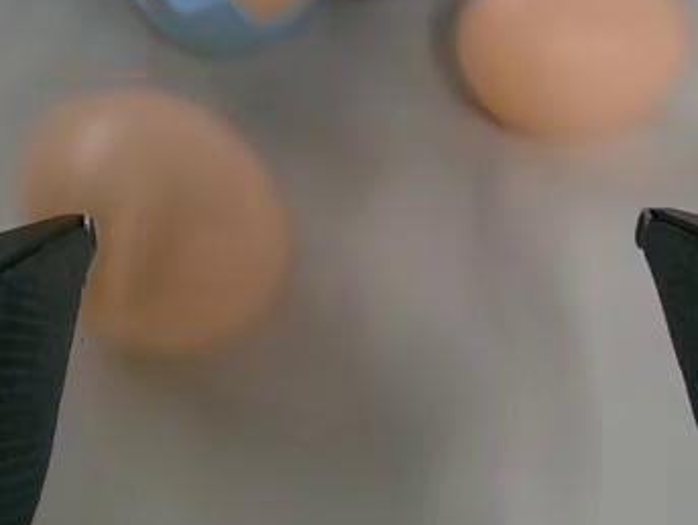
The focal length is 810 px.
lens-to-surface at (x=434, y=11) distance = 21.3 cm.
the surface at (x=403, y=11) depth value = 21.2 cm.
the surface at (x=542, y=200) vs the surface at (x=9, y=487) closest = The surface at (x=9, y=487).
